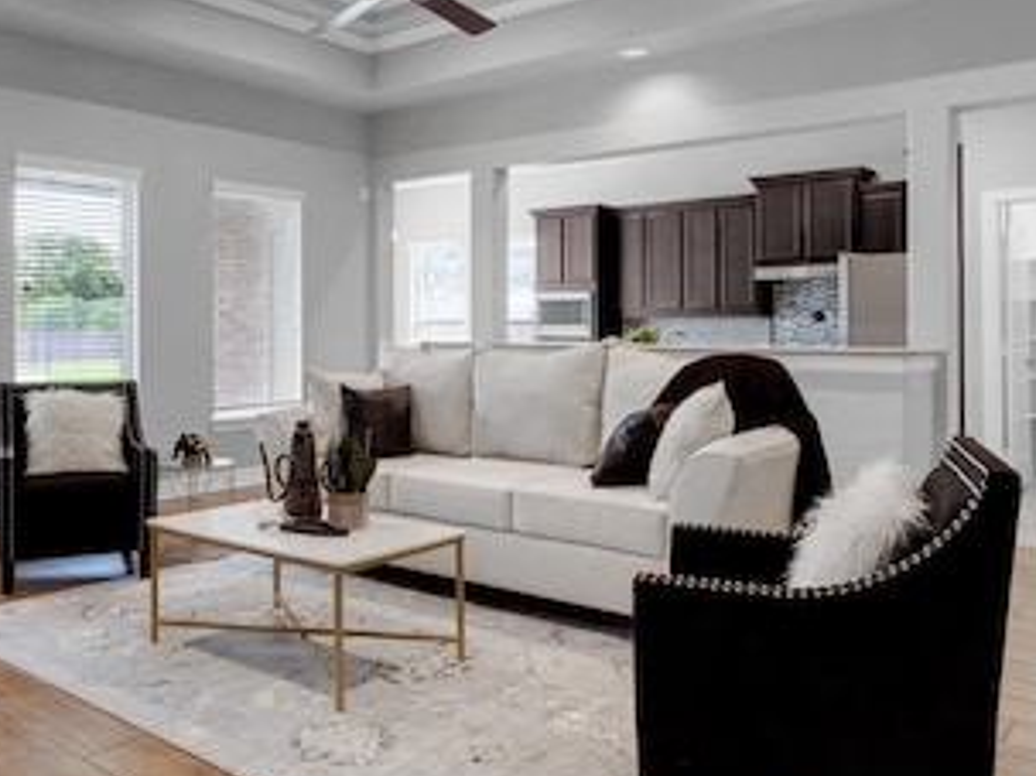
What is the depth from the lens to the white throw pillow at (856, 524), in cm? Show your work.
Opposite edges: (787, 586), (923, 475)
Real span across the view ≈ 38.8 cm
Apparent span = sqrt((923 - 787)^2 + (586 - 475)^2) = 176 px
Focal length ≈ 1020 px
Distance from the camera = focal length * real span / apparent span = 1020 * 38.8 / 176 = 224.9 cm
